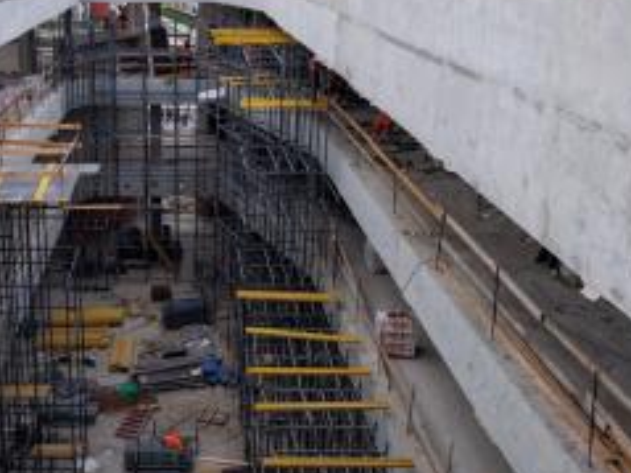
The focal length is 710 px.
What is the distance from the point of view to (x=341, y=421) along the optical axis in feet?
38.9

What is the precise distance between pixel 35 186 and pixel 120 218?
11.2m

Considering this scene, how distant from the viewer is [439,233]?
393 inches

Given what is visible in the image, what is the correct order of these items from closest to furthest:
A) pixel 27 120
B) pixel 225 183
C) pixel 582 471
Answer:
pixel 582 471
pixel 27 120
pixel 225 183

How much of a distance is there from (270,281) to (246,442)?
4082 millimetres

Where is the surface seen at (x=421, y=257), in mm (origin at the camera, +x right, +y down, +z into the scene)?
(1311, 229, 9733)

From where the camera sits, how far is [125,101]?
21.5 m

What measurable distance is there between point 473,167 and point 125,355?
11709mm

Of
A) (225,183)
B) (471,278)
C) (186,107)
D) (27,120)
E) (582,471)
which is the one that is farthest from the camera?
(186,107)

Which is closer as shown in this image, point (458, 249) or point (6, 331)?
point (458, 249)

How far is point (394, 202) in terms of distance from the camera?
1128 centimetres

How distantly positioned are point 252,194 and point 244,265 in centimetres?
165

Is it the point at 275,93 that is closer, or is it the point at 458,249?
the point at 458,249

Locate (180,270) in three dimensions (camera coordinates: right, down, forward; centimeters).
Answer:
(-415, 101, 2142)

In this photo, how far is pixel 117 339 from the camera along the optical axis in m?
17.2

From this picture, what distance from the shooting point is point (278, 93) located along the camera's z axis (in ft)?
52.2

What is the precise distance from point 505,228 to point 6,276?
8.42 meters

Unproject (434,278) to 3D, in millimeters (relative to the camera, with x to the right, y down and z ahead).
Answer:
(1371, 466, 9094)

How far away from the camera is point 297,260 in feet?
50.1

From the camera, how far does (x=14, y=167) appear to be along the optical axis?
11528mm

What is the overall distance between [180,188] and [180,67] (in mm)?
5130

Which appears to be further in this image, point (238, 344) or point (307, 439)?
point (238, 344)

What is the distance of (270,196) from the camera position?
15235 millimetres
